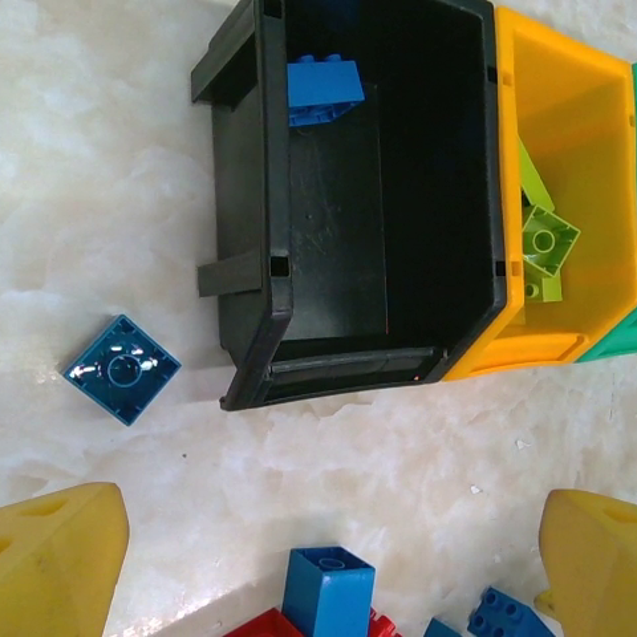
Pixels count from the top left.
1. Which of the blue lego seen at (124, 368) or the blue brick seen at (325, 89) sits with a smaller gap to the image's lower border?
the blue lego
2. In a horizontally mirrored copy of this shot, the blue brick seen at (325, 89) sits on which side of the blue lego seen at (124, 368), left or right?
left
